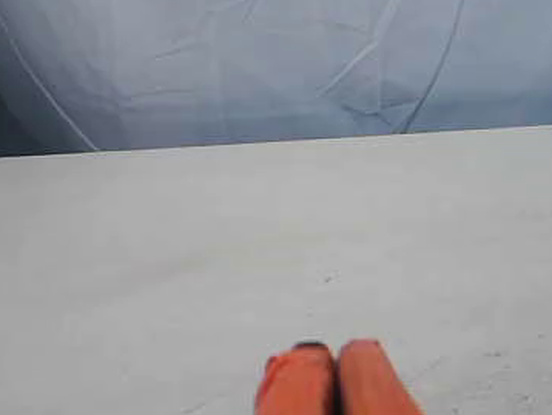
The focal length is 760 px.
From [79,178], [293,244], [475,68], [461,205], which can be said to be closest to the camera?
[293,244]

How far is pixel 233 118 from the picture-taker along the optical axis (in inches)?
29.10

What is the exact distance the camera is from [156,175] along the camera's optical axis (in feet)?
2.09

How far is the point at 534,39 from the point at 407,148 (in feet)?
0.61

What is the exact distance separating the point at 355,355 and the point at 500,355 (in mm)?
333

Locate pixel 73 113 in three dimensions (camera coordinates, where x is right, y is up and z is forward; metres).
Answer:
(-0.194, 0.090, 0.745)

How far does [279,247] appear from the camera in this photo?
1.727ft

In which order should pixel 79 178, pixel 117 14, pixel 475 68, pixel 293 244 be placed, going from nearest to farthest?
pixel 293 244
pixel 79 178
pixel 117 14
pixel 475 68

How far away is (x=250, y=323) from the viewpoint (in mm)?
453

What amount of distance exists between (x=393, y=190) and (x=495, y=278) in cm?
13.7

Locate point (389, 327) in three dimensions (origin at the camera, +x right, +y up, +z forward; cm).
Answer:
(6.7, -7.1, 44.4)

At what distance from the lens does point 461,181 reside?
60.7 cm

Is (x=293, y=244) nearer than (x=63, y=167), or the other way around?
(x=293, y=244)

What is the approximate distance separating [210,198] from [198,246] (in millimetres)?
73

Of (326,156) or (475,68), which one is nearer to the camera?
(326,156)

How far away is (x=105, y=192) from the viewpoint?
2.017ft

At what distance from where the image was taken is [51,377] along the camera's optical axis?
0.42 meters

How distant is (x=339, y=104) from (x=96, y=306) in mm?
358

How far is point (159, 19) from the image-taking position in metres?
0.69

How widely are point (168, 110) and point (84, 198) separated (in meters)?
0.15

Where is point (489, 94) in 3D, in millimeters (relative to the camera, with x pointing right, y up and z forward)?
(215, 113, 752)

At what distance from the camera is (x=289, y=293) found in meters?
0.48
